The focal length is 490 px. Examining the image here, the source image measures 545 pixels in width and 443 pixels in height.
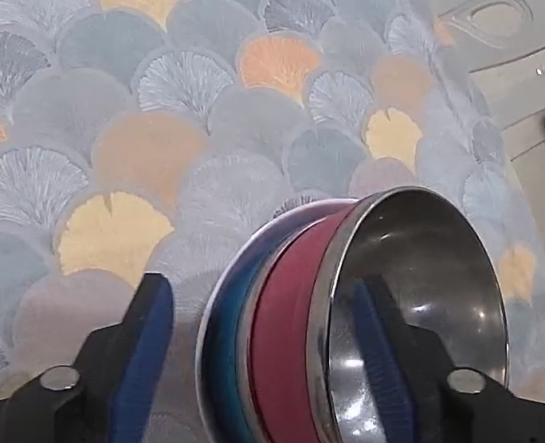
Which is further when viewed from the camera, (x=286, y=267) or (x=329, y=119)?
(x=329, y=119)

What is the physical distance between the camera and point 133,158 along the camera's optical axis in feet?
0.763

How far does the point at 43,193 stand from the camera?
0.683ft

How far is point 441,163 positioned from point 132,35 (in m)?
0.223

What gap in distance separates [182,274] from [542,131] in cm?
202.2

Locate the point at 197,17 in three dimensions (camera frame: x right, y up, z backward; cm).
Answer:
(-4.4, 12.0, -26.8)

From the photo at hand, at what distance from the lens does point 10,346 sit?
0.186 meters

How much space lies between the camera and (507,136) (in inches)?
66.56

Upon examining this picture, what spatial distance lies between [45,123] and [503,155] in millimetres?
334

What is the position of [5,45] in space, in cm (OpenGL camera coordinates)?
(-13.7, 8.6, -21.1)

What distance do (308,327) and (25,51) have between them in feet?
0.643

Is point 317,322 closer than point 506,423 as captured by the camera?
No

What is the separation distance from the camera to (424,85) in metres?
0.343

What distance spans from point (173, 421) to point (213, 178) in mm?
123

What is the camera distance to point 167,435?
209 millimetres

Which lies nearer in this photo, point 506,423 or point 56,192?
point 506,423

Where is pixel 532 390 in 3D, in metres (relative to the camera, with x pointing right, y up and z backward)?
(0.203, -0.138, -0.331)

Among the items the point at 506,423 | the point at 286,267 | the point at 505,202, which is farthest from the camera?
the point at 505,202

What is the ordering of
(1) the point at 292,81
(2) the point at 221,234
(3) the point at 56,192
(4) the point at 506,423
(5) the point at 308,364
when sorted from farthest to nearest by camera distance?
(1) the point at 292,81 > (2) the point at 221,234 > (3) the point at 56,192 > (5) the point at 308,364 > (4) the point at 506,423

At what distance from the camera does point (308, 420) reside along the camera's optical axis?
0.132m

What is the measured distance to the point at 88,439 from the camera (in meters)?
0.070

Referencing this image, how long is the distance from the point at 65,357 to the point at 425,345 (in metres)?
0.162

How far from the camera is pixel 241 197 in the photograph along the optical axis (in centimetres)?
25.5
